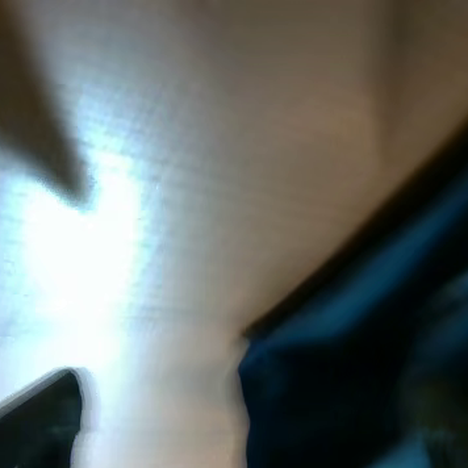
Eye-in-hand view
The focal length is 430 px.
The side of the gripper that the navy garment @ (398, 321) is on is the right.
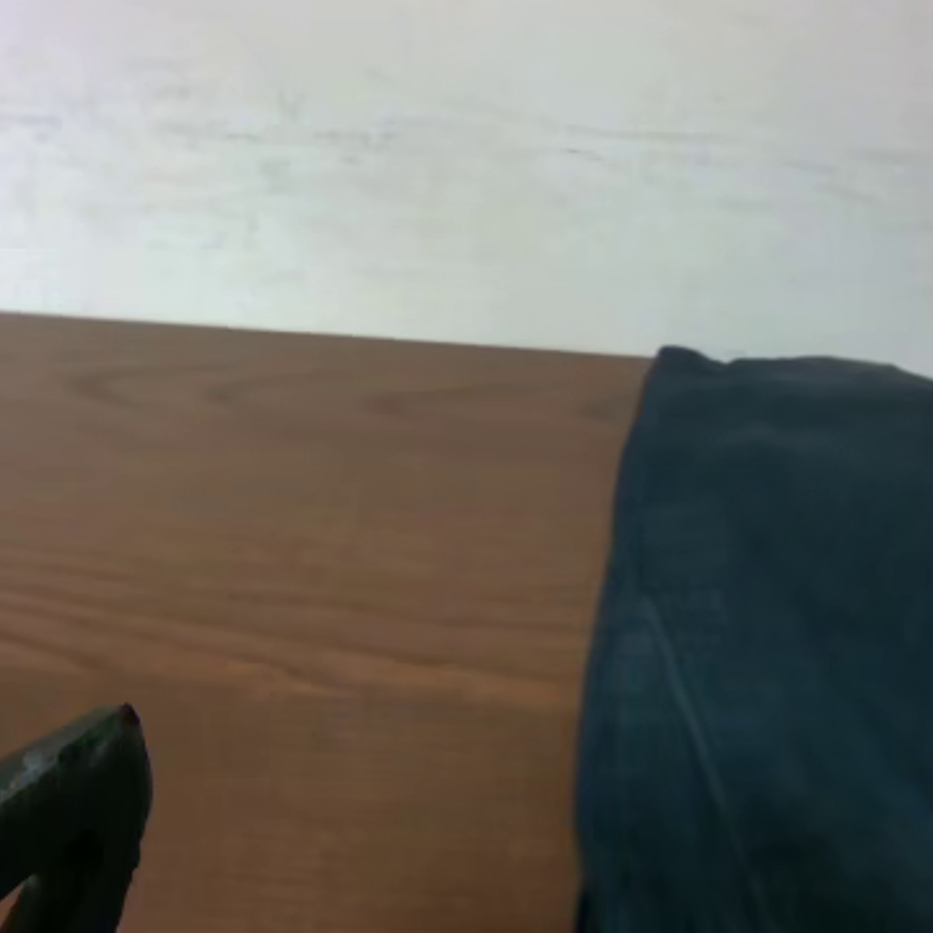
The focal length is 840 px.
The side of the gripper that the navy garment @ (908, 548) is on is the right.
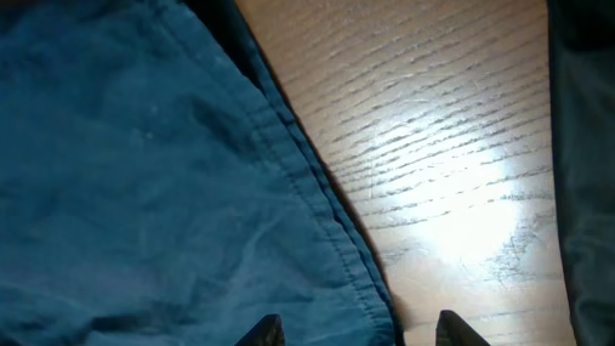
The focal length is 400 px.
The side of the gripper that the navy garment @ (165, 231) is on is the left.
